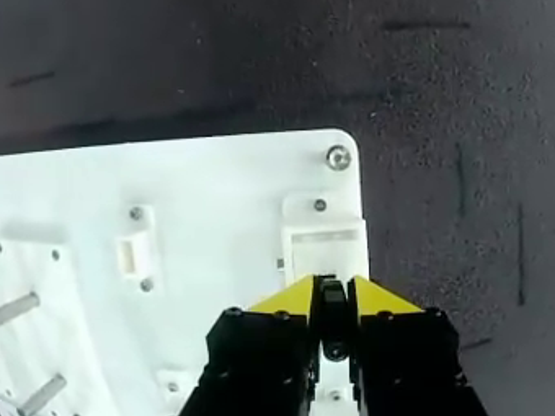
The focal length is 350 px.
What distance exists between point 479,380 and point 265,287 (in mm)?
130

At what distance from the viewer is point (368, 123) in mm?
141

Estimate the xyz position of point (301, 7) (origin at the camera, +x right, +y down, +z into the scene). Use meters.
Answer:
(0.007, -0.090, 0.137)

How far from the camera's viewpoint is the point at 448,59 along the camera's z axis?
134 mm

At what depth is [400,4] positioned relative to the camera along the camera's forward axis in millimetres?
132

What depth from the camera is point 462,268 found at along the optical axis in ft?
0.48

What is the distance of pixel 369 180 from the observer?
14.4 cm

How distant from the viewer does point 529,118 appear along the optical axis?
13.3 cm

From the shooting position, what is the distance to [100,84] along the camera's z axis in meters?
0.15

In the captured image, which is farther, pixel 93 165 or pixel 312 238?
pixel 93 165

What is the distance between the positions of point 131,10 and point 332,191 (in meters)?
0.13

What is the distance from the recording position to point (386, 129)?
0.14 meters

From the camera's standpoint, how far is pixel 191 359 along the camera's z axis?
0.15m

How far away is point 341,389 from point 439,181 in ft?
0.35

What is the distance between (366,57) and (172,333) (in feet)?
0.51

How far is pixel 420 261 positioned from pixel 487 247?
35 millimetres

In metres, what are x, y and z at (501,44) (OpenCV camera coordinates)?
(0.109, -0.079, 0.130)

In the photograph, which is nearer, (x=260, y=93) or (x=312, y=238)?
(x=312, y=238)

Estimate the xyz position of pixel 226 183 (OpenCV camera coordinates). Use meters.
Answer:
(-0.021, -0.010, 0.140)

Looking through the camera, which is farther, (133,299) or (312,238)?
(133,299)

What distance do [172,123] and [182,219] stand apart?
4.3 cm
